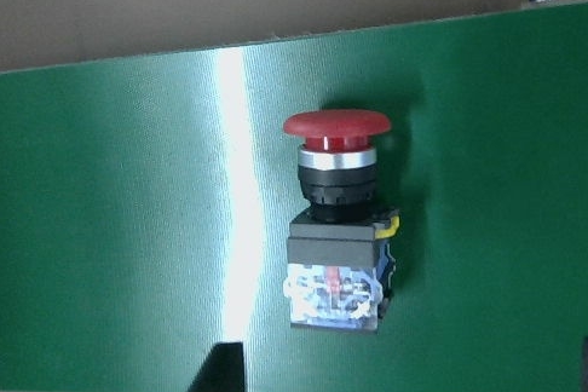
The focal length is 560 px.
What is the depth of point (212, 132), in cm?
23.9
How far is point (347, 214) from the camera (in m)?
0.205
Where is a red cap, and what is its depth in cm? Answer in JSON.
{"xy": [332, 130], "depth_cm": 19.9}
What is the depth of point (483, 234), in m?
0.218
